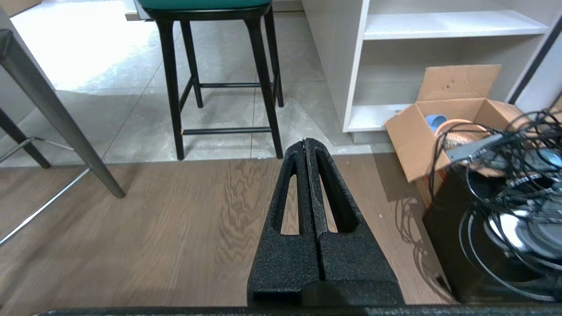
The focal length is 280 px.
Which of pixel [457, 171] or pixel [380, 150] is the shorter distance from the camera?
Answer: Pixel [457, 171].
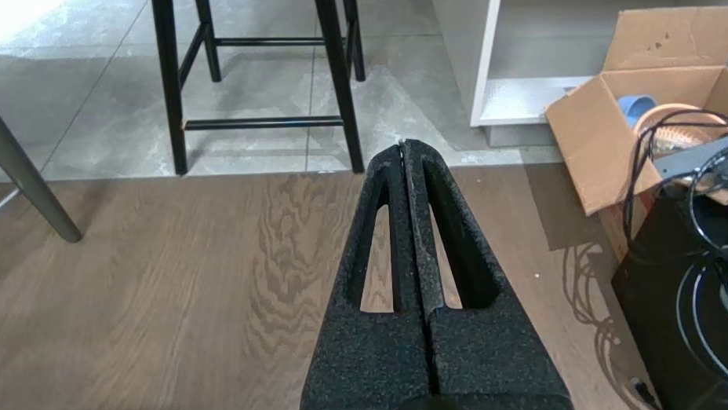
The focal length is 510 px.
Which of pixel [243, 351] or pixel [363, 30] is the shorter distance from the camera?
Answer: Pixel [243, 351].
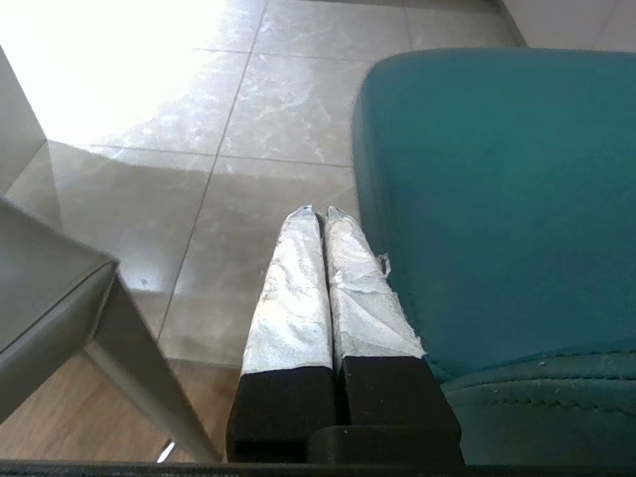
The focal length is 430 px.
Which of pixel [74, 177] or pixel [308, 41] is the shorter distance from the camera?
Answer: Pixel [74, 177].
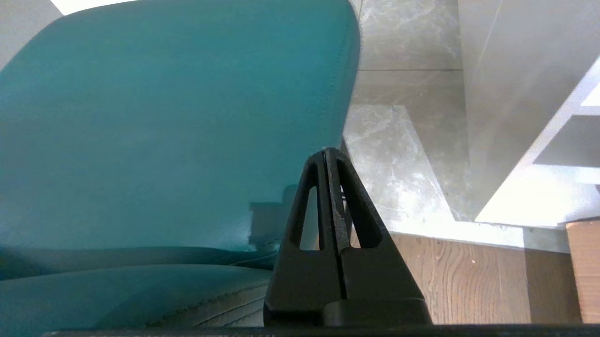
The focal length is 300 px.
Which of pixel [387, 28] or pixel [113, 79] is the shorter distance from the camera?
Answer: Pixel [113, 79].
